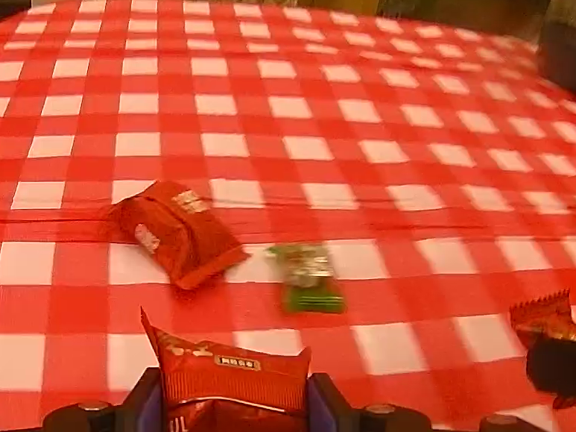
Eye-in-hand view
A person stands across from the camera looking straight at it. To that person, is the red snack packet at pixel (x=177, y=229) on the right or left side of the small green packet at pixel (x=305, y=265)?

right

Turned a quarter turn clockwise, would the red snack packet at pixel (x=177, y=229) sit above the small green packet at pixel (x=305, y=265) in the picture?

yes

